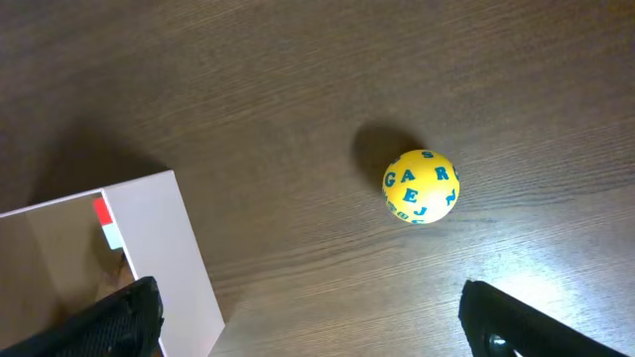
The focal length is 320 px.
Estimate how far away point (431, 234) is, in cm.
33.1
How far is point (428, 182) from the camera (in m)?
0.26
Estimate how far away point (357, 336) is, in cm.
35.4
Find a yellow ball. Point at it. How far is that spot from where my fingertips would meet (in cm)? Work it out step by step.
Where the fingertips would meet: pixel (313, 295), depth ≈ 9.5 cm
Yellow ball: pixel (422, 187), depth ≈ 26.1 cm
Ahead = object depth - fingertip depth = 26.1 - 9.5 = 16.6 cm
Right of the fingertips ≈ 8.7 cm
Down from the fingertips ≈ -2.6 cm
Total distance = √(ahead² + right² + down²) = √(16.6² + 8.7² + (-2.6)²) = 18.9 cm
